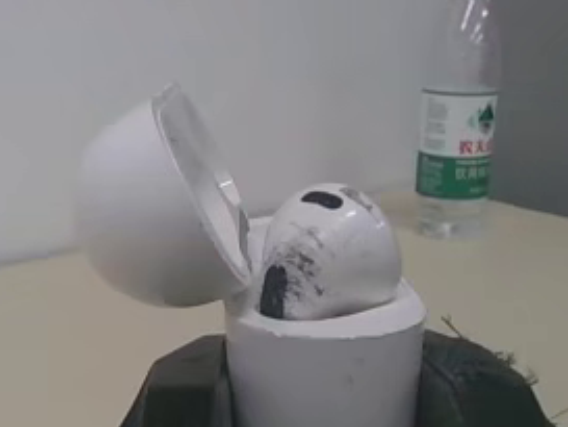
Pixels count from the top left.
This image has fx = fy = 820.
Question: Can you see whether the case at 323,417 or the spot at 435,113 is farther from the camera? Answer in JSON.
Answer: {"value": "spot at 435,113"}

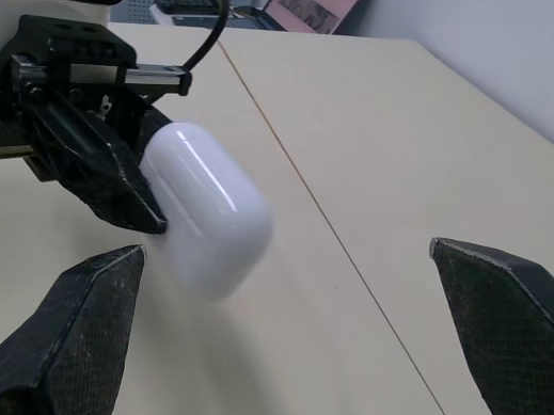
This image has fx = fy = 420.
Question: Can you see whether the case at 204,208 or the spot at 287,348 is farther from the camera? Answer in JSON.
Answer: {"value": "spot at 287,348"}

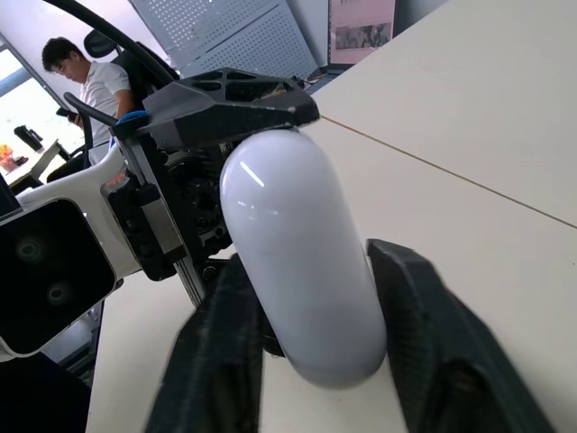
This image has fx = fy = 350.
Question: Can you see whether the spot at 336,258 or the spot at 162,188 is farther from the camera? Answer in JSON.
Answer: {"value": "spot at 162,188"}

